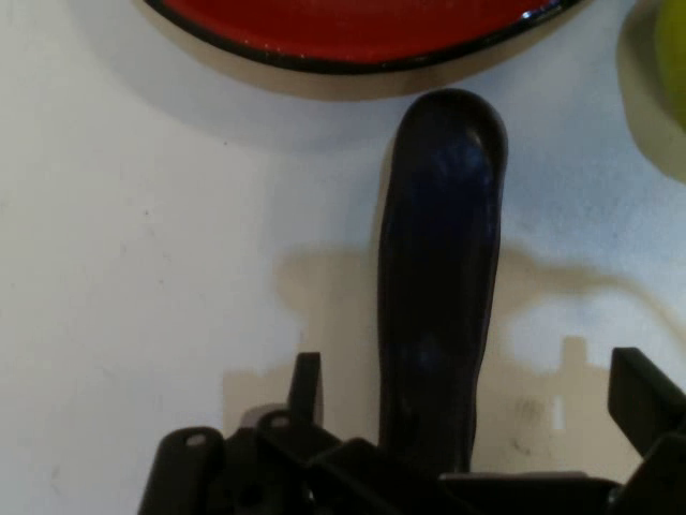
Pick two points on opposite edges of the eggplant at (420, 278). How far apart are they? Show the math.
Physical size ~ 3.9 cm
Edges: (377, 275), (494, 285)
Size in pixels = sqrt((494 - 377)**2 + (285 - 275)**2) = 117 px
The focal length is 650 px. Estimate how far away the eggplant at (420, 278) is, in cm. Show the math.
Depth = focal length * physical size / size in pixels = 650 * 3.9 / 117 = 21.7 cm
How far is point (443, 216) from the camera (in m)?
0.21
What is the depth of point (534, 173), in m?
0.23
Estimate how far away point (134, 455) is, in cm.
26.3
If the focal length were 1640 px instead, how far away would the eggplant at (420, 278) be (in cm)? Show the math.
Depth = focal length * physical size / size in pixels = 1640 * 3.9 / 117 = 54.7 cm
